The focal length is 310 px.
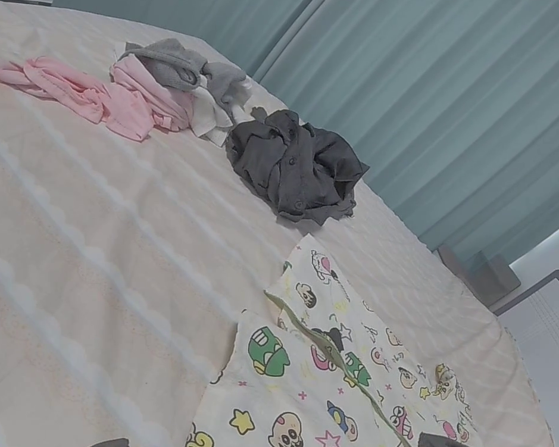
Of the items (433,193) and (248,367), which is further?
(433,193)

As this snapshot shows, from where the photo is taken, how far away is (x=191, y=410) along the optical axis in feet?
0.657

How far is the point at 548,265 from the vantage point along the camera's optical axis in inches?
50.48

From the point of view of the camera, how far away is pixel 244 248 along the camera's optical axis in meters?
0.403

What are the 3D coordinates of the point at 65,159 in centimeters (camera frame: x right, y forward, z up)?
(-23.5, 30.5, 8.1)

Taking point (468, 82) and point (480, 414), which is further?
point (468, 82)

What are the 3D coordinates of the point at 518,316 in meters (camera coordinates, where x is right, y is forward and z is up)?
(1.138, 1.191, -0.383)

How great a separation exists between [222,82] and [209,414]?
0.504 m

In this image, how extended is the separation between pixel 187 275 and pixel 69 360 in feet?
0.487

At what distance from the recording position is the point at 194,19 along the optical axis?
1.553 meters

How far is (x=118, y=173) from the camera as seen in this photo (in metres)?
0.348

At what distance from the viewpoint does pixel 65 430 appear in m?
0.136

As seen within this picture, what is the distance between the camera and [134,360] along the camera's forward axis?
7.97 inches

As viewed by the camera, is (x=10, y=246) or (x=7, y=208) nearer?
(x=10, y=246)

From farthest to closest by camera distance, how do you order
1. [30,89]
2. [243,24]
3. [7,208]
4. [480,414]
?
[243,24]
[480,414]
[30,89]
[7,208]

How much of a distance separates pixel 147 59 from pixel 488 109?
5.037 ft

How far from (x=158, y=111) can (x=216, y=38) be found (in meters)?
1.375

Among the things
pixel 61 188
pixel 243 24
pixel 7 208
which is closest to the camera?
pixel 7 208

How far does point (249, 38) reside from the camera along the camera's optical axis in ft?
5.007

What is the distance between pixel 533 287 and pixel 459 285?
0.558m

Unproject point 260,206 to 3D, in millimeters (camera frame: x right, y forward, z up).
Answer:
(-32, 522, 29)

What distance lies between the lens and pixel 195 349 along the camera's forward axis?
0.807 feet

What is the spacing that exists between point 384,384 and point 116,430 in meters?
0.335
